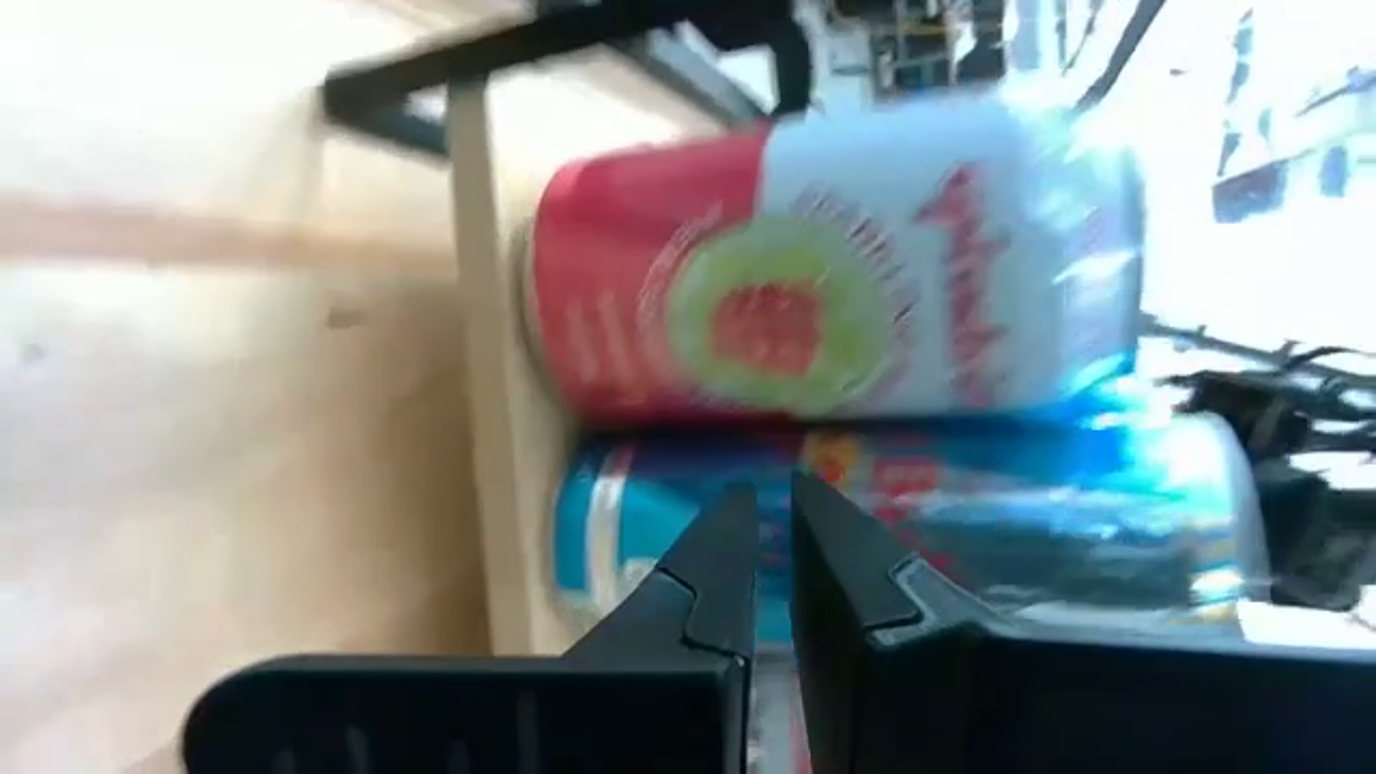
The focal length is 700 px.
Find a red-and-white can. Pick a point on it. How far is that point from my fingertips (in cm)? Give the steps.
Where the fingertips would meet: at (756, 514), depth ~ 11.0 cm
Red-and-white can: at (839, 267), depth ~ 12.5 cm
Forward = object depth - fingertip depth = 12.5 - 11.0 = 1.5 cm
Right of the fingertips ~ 1.6 cm
Down from the fingertips ~ -4.1 cm
Straight-line distance = sqrt(forward**2 + right**2 + down**2) = sqrt(1.5**2 + 1.6**2 + (-4.1)**2) = 4.6 cm
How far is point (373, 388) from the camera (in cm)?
17.3
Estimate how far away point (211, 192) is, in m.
0.137
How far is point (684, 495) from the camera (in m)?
0.149
